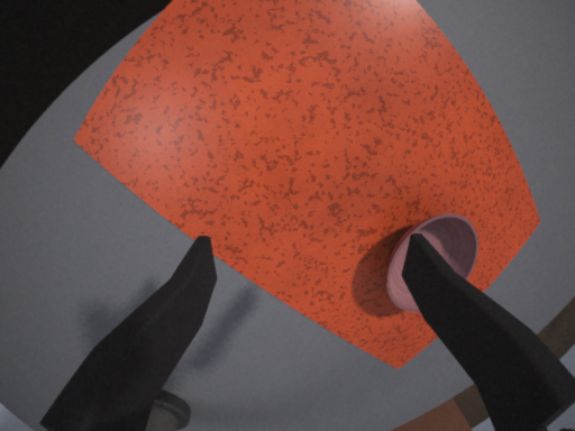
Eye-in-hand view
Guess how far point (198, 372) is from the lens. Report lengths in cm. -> I'd say 27.8 cm.
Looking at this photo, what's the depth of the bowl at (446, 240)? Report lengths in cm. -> I'd estimate 24.3 cm.
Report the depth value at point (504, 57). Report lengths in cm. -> 18.9 cm, roughly.
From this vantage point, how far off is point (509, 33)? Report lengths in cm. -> It's about 17.9 cm away.
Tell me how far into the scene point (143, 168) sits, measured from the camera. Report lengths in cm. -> Estimated at 19.5 cm.
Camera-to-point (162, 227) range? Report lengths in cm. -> It's roughly 21.4 cm from the lens.
